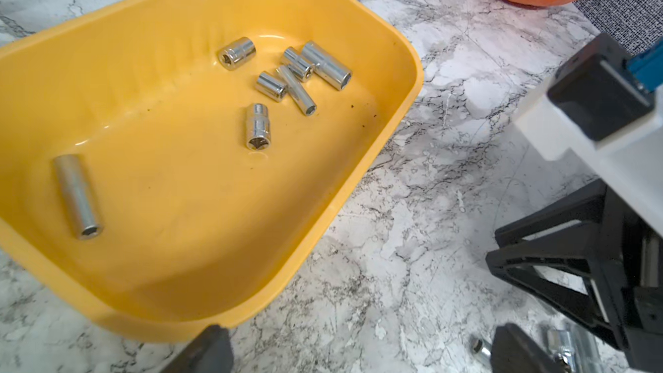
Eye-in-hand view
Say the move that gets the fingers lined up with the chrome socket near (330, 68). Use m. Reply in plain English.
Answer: 0.020 m to the left and 0.019 m up.
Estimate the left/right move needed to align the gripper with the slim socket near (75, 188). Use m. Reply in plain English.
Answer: 0.143 m to the left.
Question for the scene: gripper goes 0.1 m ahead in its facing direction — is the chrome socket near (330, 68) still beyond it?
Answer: yes
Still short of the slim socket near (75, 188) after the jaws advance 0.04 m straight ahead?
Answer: yes
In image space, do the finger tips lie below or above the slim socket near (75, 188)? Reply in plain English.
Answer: The finger tips appear below the slim socket near (75, 188) in the image.
